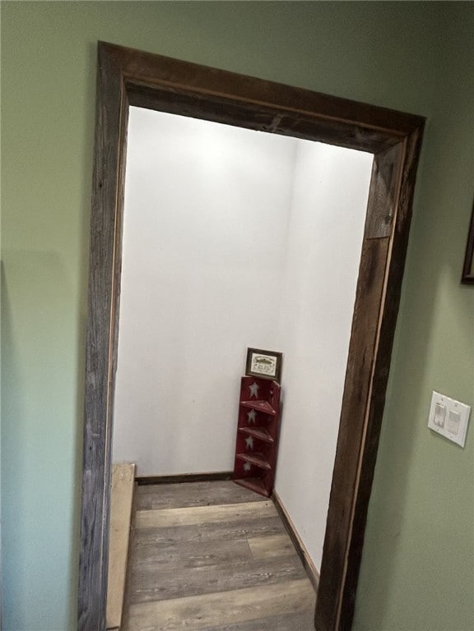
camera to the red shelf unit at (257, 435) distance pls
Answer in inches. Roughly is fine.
~80 inches.

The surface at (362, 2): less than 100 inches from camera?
Yes.

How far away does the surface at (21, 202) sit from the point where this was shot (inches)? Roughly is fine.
~36 inches.

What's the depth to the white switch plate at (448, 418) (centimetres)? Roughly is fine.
~97 centimetres.

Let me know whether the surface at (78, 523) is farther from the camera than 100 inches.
No.

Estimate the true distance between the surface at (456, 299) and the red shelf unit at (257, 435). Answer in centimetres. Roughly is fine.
~132 centimetres.

